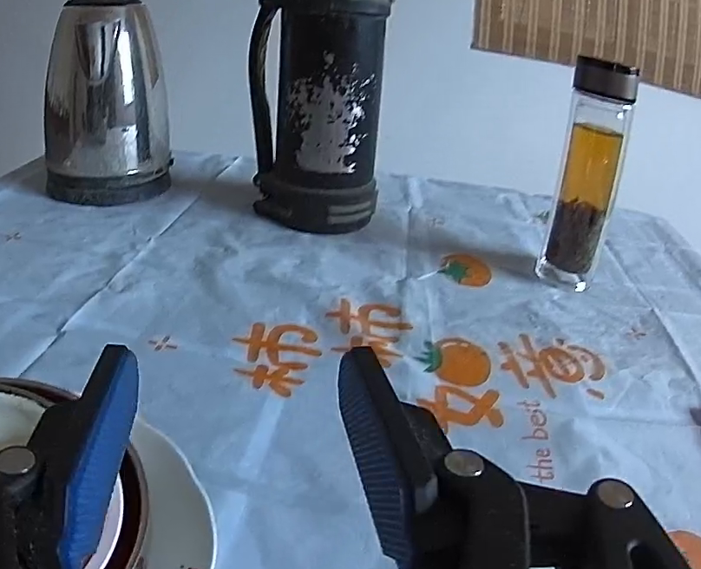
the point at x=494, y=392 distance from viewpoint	14.2 in
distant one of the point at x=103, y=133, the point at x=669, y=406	The point at x=103, y=133
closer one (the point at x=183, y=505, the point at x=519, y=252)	The point at x=183, y=505
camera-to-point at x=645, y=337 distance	17.3 in
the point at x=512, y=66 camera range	65.5 in
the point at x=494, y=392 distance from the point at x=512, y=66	62.9 in
